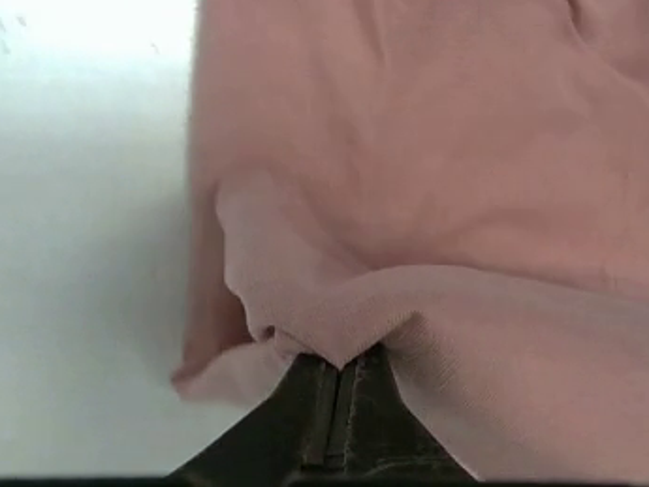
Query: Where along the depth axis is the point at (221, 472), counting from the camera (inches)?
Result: 3.2
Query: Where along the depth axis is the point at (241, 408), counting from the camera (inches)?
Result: 12.5
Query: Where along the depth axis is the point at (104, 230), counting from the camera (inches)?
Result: 11.4
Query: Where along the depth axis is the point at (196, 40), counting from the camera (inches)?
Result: 11.1
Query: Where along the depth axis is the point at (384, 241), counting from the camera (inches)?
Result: 12.4
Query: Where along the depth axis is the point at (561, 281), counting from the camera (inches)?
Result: 13.5
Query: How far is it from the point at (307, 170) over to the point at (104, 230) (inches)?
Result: 3.2
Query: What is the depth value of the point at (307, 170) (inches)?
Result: 11.8
